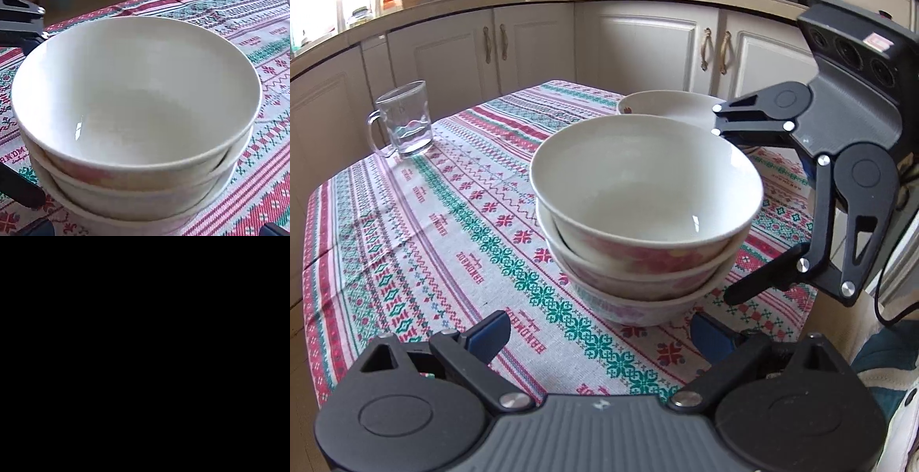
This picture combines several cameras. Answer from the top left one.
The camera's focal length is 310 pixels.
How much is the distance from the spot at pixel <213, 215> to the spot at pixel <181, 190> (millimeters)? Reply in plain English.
The direct distance between the spot at pixel <213, 215> and the spot at pixel <181, 190> works out to 86 millimeters.
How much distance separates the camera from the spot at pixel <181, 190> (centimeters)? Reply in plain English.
The distance from the camera to the spot at pixel <181, 190> is 11.6 centimeters.
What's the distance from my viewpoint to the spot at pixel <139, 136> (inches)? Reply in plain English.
In this image, the depth of the spot at pixel <139, 136> is roughly 7.0 inches.
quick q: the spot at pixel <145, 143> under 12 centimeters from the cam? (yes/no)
No
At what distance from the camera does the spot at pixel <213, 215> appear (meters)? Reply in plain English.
The range from the camera to the spot at pixel <213, 215> is 0.190 meters.
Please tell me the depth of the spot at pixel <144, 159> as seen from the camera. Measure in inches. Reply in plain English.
Relative to the camera, the spot at pixel <144, 159> sits at a depth of 6.6 inches.
